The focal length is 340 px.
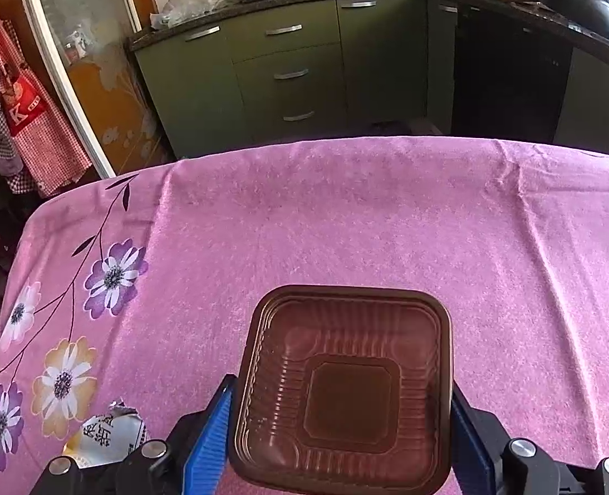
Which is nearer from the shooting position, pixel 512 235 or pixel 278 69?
pixel 512 235

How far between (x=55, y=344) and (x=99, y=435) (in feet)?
0.425

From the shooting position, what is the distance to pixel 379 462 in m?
0.082

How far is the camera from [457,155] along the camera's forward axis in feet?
0.726

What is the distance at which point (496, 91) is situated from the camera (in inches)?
36.07

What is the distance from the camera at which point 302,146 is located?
25.0cm

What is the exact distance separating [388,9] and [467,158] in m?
1.387

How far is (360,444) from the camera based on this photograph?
0.291 feet

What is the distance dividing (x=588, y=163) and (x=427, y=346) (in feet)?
0.767

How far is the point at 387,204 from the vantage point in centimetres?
22.0

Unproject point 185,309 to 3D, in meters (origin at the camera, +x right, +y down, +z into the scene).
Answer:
(-0.072, 0.035, 0.196)

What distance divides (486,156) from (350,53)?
137.0 cm

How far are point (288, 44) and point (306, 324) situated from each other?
147.7 cm

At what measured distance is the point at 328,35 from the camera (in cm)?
126.9

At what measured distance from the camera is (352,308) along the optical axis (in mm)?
114

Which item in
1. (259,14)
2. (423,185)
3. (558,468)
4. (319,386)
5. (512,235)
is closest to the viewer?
(558,468)

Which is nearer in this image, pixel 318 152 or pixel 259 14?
pixel 318 152

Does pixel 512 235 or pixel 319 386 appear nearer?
pixel 319 386

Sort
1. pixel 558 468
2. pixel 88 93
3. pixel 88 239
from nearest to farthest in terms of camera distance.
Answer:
pixel 558 468, pixel 88 239, pixel 88 93

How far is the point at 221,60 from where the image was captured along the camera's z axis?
130.0 centimetres

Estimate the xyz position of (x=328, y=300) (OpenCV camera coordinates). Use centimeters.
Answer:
(0.8, 1.8, 11.5)

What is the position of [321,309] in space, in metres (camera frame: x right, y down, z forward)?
(0.006, 0.021, 0.116)

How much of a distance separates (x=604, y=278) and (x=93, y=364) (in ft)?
1.081
